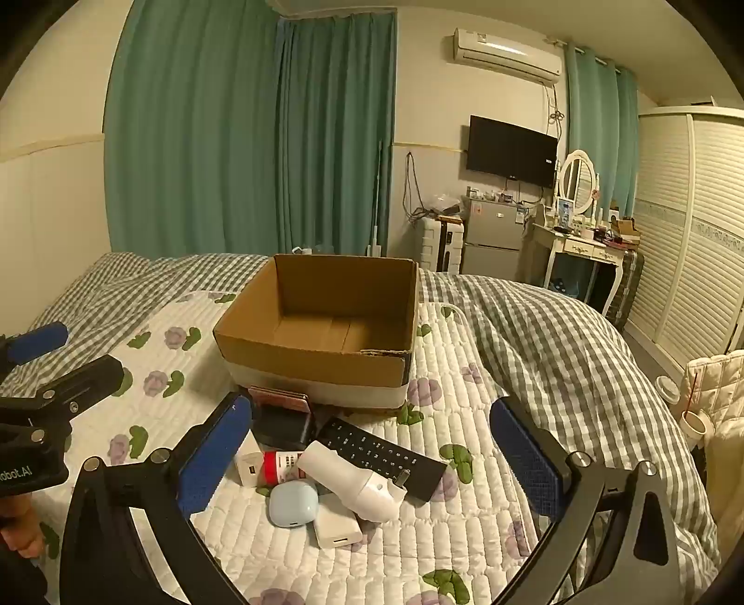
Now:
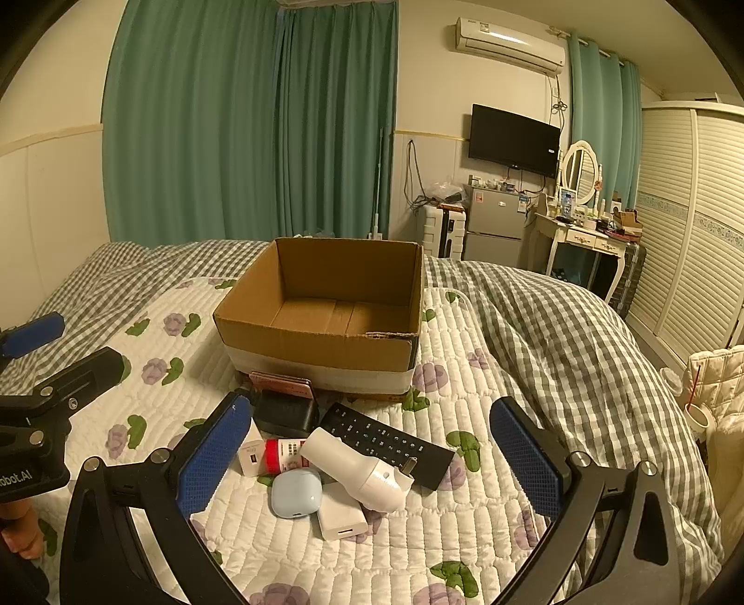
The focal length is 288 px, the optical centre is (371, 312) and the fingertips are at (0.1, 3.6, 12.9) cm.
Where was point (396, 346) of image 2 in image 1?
[390, 362]
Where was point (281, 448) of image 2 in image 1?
[278, 460]
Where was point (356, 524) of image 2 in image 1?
[351, 533]
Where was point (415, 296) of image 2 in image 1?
[410, 312]
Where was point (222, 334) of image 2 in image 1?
[222, 349]
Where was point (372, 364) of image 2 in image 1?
[367, 379]
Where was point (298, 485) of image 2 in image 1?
[295, 496]
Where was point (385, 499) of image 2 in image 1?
[378, 510]
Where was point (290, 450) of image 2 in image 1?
[288, 462]
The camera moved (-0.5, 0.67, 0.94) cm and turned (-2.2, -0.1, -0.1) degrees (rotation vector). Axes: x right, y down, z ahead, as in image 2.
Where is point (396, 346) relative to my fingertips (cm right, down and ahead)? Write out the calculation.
Match in image 1: (390, 362)
Lens distortion: small
Corrected for the turn = (390, 362) rotated by (2.2, 0.1, 0.1) degrees = (390, 351)
Disparity in x = 390 - 396 = -6 px, too small to triangulate
Depth by eye ≈ 26.3 cm
Right of the camera = (x - centre x) * depth / focal length = (396 - 371) * 26.3 / 288 = 2.3 cm
Down from the camera = (y - centre y) * depth / focal length = (346 - 312) * 26.3 / 288 = 3.1 cm
From the fingertips = (right, down, depth) - fingertips = (2.3, 3.1, 26.3) - (0.1, 3.6, 12.9) = (2.2, -0.5, 13.4) cm
Is that point where the fingertips would close? no
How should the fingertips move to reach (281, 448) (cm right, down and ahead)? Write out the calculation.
Match in image 1: (278, 460)
Lens distortion: too large to triangulate
Depth by eye ≈ 24.2 cm
Right of the camera ≈ -8.6 cm
Down from the camera ≈ 12.9 cm
From the fingertips = (right, down, depth) - fingertips = (-8.6, 12.9, 24.2) - (0.1, 3.6, 12.9) = (-8.7, 9.3, 11.3) cm
Is that point where the fingertips would close? no
